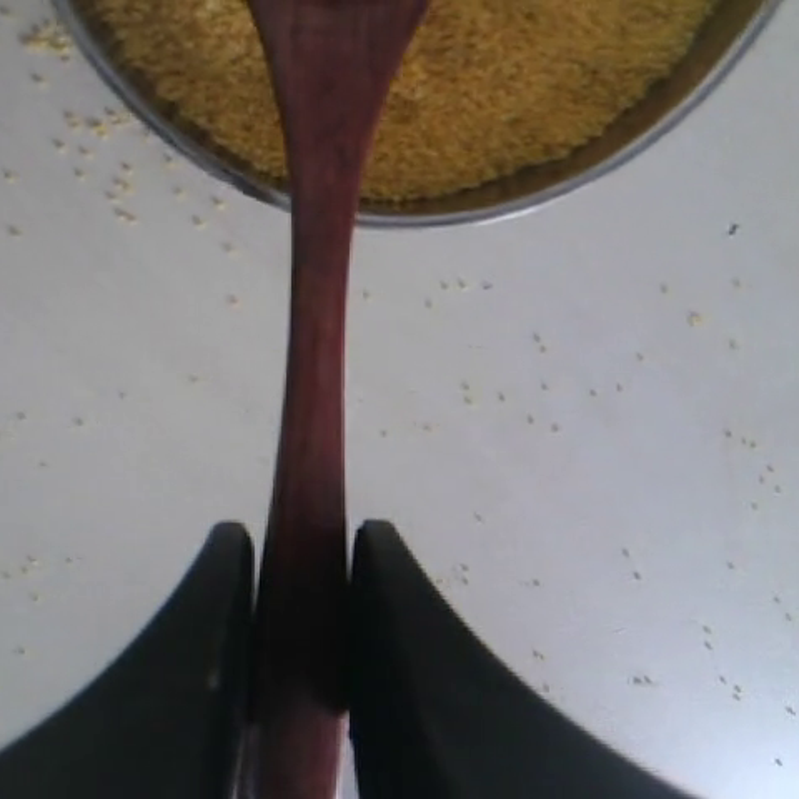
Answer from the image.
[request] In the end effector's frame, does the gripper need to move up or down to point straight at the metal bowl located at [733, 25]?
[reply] up
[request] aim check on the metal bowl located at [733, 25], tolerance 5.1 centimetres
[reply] nope
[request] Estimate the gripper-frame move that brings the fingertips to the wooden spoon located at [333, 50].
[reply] right: 4 millimetres / up: 73 millimetres / forward: 11 millimetres
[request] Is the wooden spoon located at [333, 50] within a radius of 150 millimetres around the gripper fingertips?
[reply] yep
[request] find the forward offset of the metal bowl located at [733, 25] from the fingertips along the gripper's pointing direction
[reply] 60 millimetres
